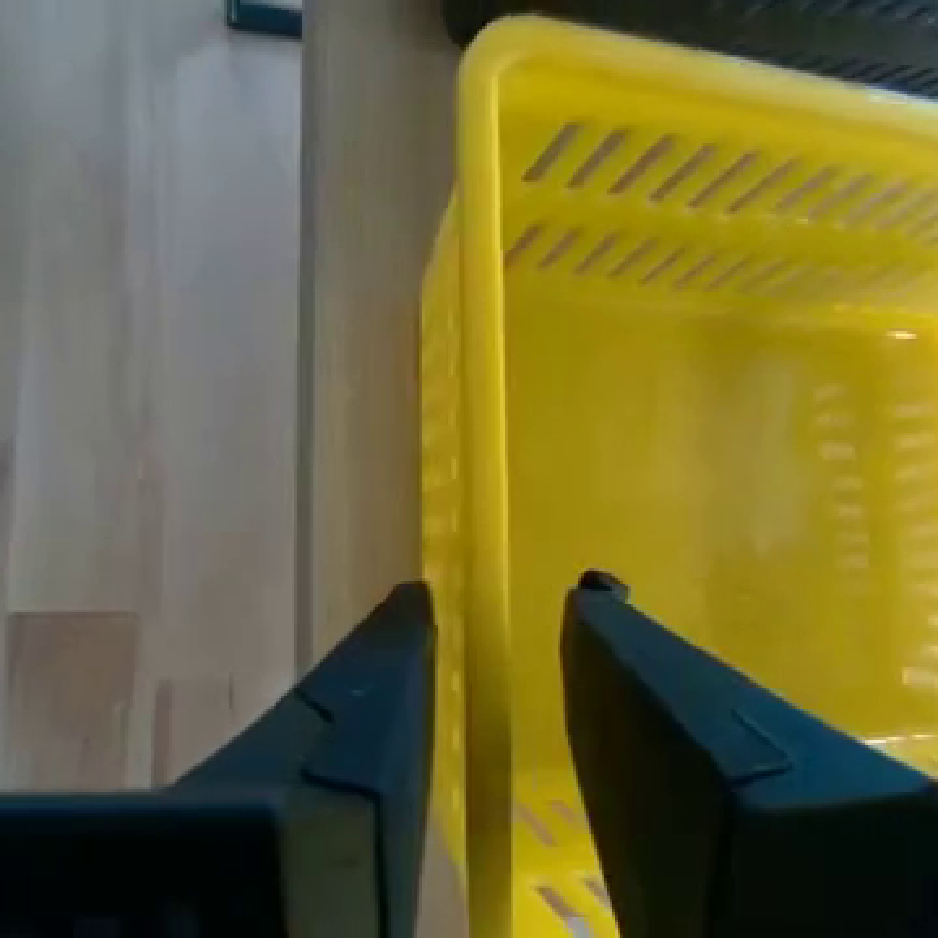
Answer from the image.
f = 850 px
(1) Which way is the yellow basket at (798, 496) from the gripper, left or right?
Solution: right
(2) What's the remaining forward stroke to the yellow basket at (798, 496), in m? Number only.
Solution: 0.09
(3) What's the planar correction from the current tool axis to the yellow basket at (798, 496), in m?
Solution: right 0.08, down 0.02
